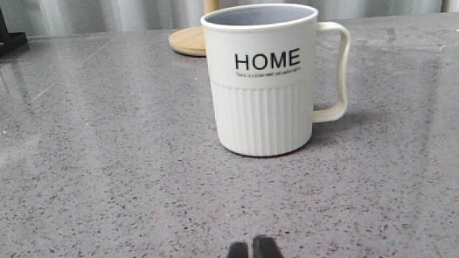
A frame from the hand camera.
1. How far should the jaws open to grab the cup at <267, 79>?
4.1 inches
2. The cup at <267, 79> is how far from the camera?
11.4 inches
